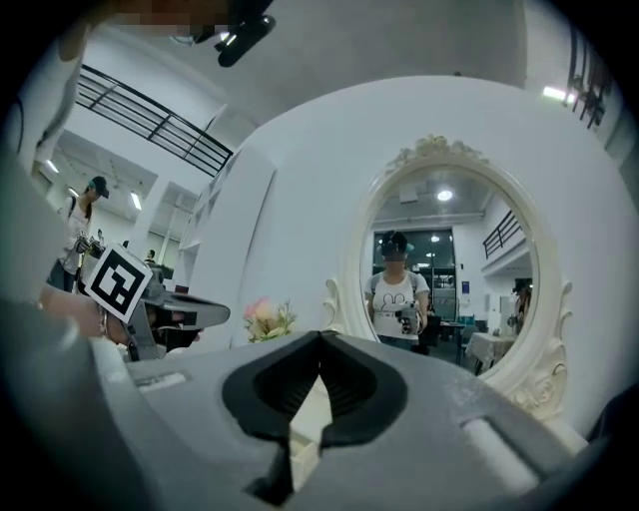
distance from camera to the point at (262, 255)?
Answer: About 69.5 centimetres.
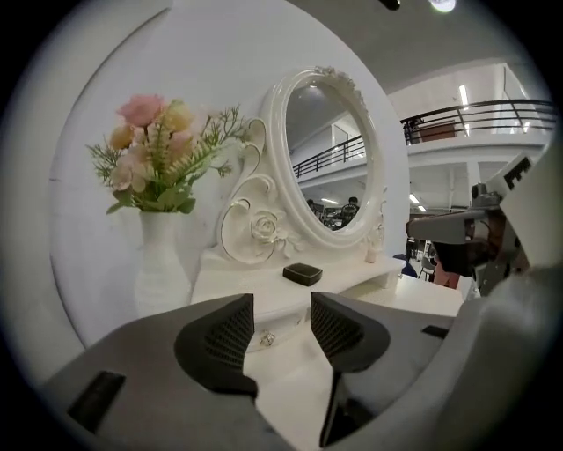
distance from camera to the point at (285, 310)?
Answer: About 15.8 centimetres.
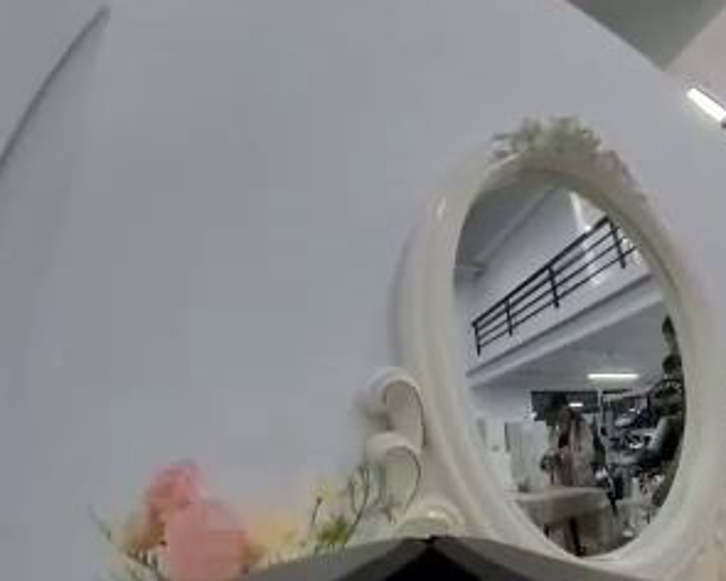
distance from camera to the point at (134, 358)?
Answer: About 36.5 centimetres.
